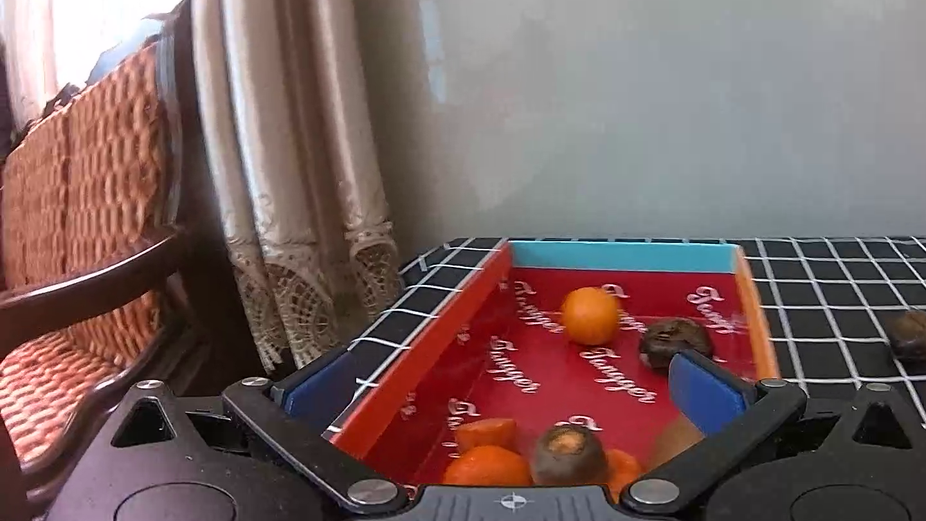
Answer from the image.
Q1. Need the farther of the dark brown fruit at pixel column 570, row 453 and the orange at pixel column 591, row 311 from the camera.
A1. the orange

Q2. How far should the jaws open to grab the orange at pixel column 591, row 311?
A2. 3.8 cm

